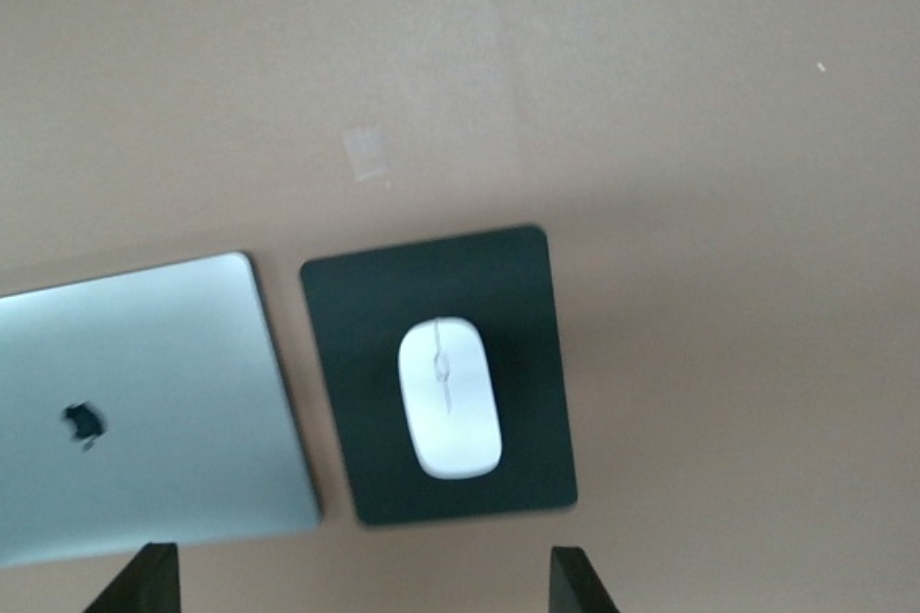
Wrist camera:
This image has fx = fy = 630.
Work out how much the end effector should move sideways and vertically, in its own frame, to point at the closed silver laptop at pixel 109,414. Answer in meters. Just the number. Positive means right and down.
-0.205, 0.029
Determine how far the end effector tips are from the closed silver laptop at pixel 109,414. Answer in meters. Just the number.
0.354
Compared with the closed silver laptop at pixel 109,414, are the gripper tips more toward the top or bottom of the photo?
bottom
